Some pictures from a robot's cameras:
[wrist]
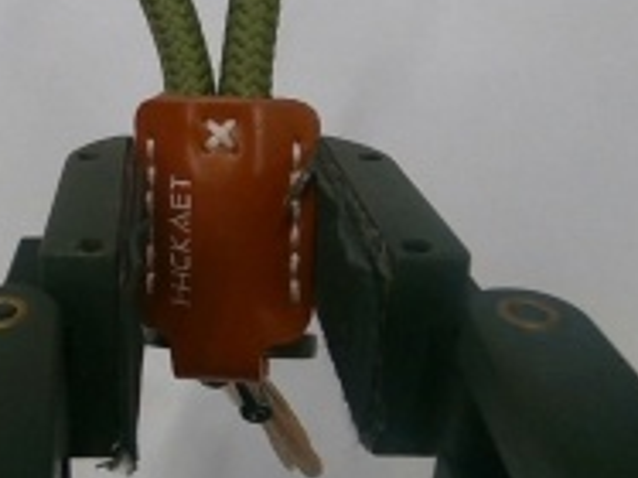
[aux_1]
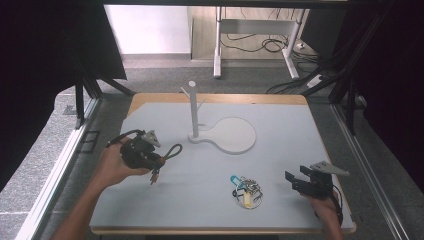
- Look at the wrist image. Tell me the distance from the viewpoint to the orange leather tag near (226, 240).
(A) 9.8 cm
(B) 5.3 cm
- A
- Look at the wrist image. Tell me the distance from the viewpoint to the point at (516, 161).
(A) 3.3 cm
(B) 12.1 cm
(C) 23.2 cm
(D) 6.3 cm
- C
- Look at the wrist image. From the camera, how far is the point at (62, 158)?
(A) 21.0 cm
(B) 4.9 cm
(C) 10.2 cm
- A
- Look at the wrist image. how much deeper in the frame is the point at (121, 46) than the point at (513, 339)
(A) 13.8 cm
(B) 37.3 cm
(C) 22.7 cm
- A
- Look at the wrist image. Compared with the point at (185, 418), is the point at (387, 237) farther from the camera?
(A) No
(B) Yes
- A
